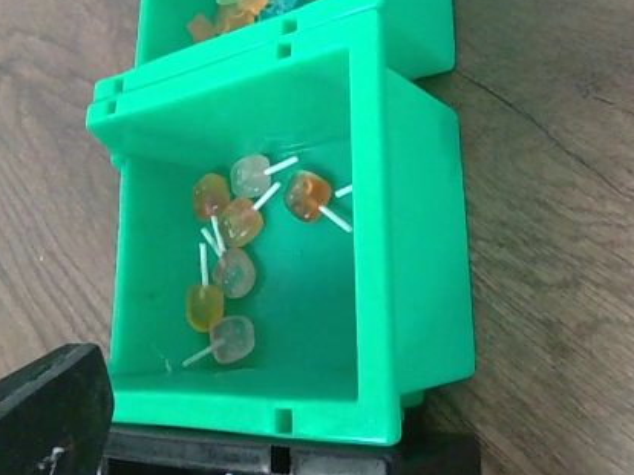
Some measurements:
Prompt: How much reach is still needed along the approach axis to get level with the green bin @ 362,314?
Response: For the fingertips to be even with the green bin @ 362,314, the arm must advance 2.2 inches.

Prompt: What's the sideways correction so the jaws line up with the green bin @ 362,314?
Response: The arm's lateral step to align the jaws with the green bin @ 362,314 is 0.2 inches to the left.

